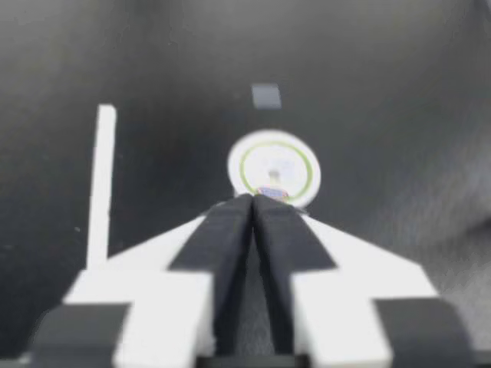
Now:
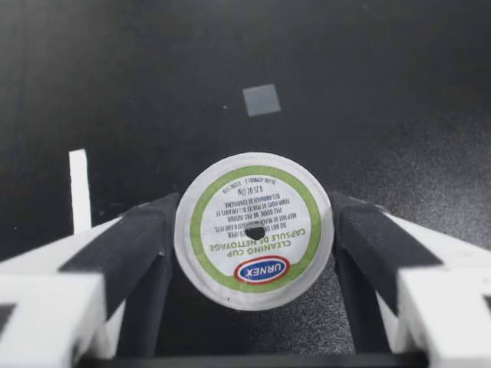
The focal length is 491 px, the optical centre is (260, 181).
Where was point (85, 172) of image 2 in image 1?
[113, 127]
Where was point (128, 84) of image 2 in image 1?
[159, 67]
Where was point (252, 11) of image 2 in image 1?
[267, 31]
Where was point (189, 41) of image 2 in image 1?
[213, 43]
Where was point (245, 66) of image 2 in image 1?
[257, 70]
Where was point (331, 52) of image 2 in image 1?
[326, 72]
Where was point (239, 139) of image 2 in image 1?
[245, 123]
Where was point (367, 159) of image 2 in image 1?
[345, 155]
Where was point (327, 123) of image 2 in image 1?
[317, 123]
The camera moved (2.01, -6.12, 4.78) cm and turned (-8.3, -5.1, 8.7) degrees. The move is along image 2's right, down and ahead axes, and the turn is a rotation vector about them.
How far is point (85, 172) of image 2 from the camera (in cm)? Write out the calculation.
Match in image 1: (113, 127)
Lens distortion: small
With the camera's turn undone = (113, 127) rotated by (8.3, 5.1, -8.7) degrees = (145, 76)
Parallax in y = 76 - 172 = -96 px
Pixels from centre = 76 - 181 = -105 px
Depth = (focal length * move down - pixels from centre * move ahead) / parallax = (491 * (-6.12) - (-105) * 4.78) / (-96) = (-3004.92 - (-501.9)) / (-96) = -2503.02 / (-96) = 26.1 cm
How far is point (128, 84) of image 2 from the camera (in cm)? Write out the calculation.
Match in image 1: (159, 67)
Lens distortion: small
With the camera's turn undone = (159, 67) rotated by (8.3, 5.1, -8.7) degrees = (179, 6)
Parallax in y = 6 - 84 = -78 px
Pixels from centre = 6 - 181 = -175 px
Depth = (focal length * move down - pixels from centre * move ahead) / parallax = (491 * (-6.12) - (-175) * 4.78) / (-78) = (-3004.92 - (-836.5)) / (-78) = -2168.42 / (-78) = 27.8 cm
